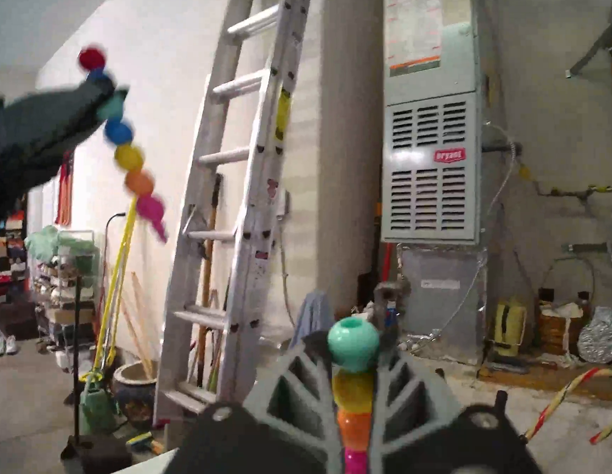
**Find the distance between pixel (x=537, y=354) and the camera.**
113 cm

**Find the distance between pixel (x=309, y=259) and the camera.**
145 cm

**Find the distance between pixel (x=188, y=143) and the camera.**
192 cm

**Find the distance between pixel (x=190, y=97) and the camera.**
191 cm

